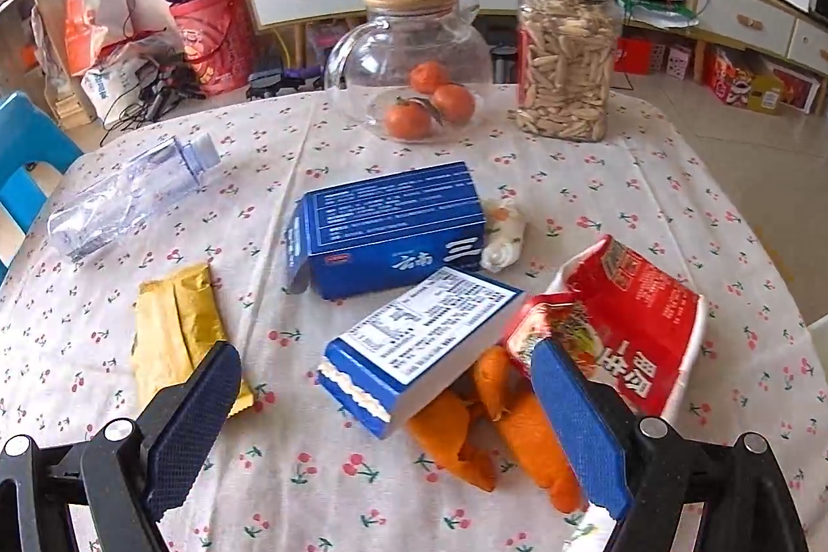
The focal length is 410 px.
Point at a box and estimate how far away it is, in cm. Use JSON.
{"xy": [388, 231], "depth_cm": 23.1}
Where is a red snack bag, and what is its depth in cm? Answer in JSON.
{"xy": [618, 314], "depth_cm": 18.2}
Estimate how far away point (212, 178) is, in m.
0.349
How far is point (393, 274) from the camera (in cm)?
24.3
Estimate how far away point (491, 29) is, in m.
1.020
